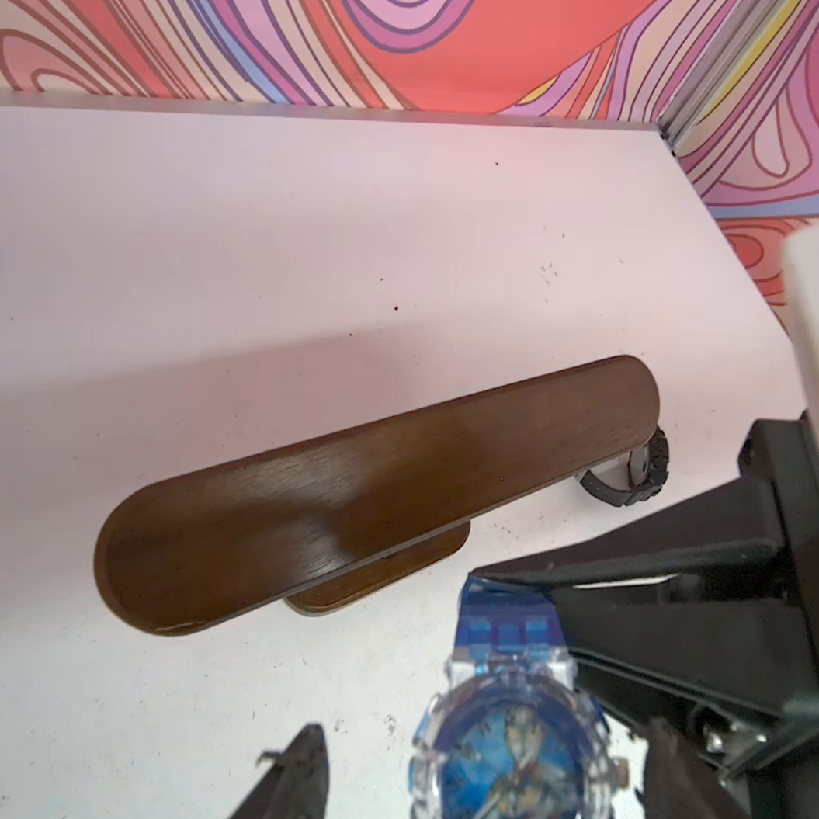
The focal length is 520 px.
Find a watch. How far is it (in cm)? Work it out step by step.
Location: (512, 774)
Endpoints: (417, 729), (614, 790)
Size in pixels = sqrt((614 - 417)^2 + (790 - 729)^2) = 206 px
Real size: about 3.7 cm
Distance = focal length * real size / size in pixels = 520 * 3.7 / 206 = 9.3 cm
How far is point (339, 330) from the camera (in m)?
0.393
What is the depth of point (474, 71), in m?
0.552
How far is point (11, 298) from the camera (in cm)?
31.1
